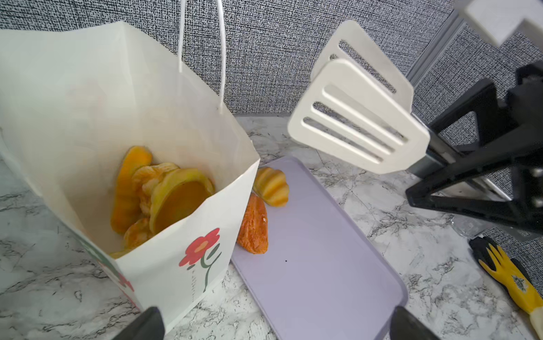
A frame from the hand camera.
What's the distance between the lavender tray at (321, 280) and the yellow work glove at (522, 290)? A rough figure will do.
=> Approximately 0.48 m.
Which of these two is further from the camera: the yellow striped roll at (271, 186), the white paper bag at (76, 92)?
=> The yellow striped roll.
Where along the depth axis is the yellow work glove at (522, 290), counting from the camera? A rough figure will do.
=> Approximately 0.49 m.
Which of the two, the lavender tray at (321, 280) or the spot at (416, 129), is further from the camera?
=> The lavender tray at (321, 280).
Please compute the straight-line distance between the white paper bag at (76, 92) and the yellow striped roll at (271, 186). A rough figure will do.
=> Approximately 0.32 m.
